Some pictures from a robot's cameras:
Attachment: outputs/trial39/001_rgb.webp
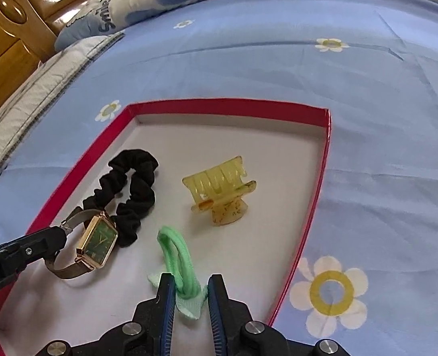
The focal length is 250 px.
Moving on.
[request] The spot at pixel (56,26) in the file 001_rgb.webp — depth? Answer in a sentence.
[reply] Seen from the camera, the spot at pixel (56,26) in the file 001_rgb.webp lies at a depth of 74.5 cm.
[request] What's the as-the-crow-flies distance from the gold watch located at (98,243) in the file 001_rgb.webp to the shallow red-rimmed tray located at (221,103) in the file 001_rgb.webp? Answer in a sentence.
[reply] Between the gold watch located at (98,243) in the file 001_rgb.webp and the shallow red-rimmed tray located at (221,103) in the file 001_rgb.webp, the distance is 15.1 cm.
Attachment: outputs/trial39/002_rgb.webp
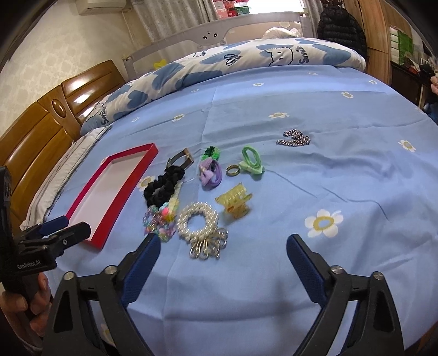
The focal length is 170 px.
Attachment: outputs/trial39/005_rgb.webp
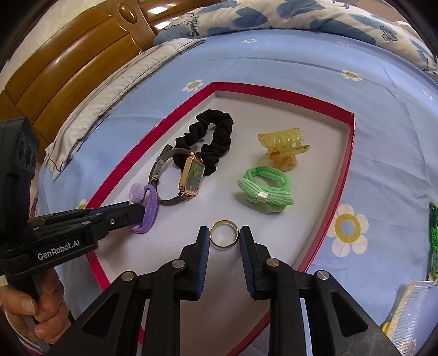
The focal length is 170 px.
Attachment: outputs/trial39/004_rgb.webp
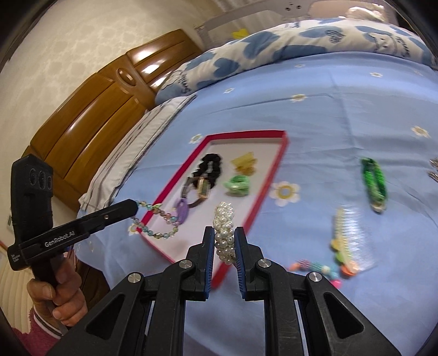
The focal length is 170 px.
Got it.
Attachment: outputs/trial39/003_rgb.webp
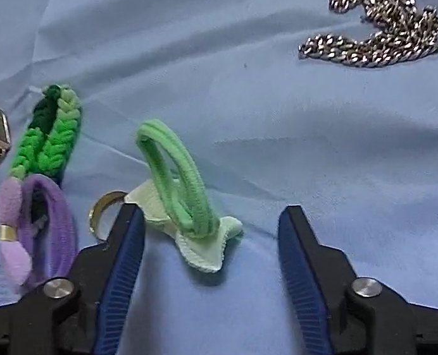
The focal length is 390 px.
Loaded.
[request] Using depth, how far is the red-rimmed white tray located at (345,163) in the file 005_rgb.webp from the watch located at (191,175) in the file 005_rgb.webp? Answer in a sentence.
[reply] Going straight from the red-rimmed white tray located at (345,163) in the file 005_rgb.webp to the watch located at (191,175) in the file 005_rgb.webp covers 13.5 cm.
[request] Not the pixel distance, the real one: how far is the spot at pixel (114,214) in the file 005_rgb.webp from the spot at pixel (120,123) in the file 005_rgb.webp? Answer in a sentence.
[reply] The segment joining the spot at pixel (114,214) in the file 005_rgb.webp and the spot at pixel (120,123) in the file 005_rgb.webp has a length of 28.0 cm.
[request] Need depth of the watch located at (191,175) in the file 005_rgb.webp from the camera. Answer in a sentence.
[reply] The distance from the camera to the watch located at (191,175) in the file 005_rgb.webp comes out to 14.6 cm.
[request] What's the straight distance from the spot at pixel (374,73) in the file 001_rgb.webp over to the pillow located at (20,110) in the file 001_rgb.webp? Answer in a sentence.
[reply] The straight-line distance between the spot at pixel (374,73) in the file 001_rgb.webp and the pillow located at (20,110) in the file 001_rgb.webp is 64.5 cm.
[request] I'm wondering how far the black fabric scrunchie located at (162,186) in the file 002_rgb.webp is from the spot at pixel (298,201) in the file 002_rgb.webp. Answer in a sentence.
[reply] A straight line from the spot at pixel (298,201) in the file 002_rgb.webp to the black fabric scrunchie located at (162,186) in the file 002_rgb.webp would be 21.6 cm long.
